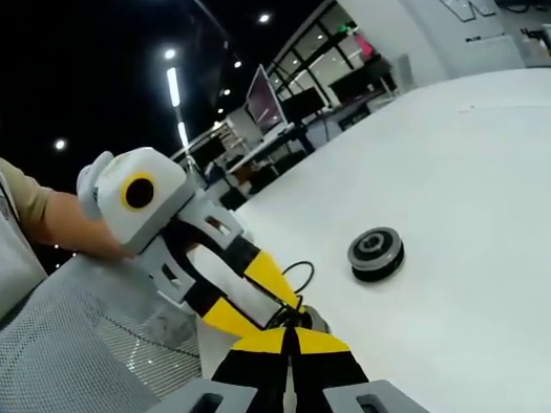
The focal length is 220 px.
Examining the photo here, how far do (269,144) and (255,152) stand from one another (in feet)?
0.17

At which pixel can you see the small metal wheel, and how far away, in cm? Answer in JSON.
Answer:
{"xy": [314, 319], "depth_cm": 12.3}

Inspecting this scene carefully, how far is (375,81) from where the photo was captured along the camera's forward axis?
76.78 inches

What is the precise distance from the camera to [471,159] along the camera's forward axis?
0.560 feet

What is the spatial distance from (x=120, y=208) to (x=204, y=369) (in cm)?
15.3

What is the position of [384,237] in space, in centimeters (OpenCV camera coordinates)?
(7.7, 2.2, 14.3)

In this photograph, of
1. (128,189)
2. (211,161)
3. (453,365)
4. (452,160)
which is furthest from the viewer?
(211,161)

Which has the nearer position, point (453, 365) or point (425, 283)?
point (453, 365)

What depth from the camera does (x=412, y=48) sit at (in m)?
1.33

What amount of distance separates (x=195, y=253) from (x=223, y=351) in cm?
35.5

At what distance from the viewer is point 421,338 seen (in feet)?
0.27

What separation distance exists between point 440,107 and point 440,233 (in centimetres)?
44.9

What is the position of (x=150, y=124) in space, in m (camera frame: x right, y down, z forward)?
(-2.264, -1.500, 3.354)

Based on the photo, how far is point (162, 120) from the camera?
3.48m

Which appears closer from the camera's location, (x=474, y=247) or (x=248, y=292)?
(x=474, y=247)

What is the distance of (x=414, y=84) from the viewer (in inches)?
60.78

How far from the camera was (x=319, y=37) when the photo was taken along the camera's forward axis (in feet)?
9.21

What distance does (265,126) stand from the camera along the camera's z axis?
875 millimetres
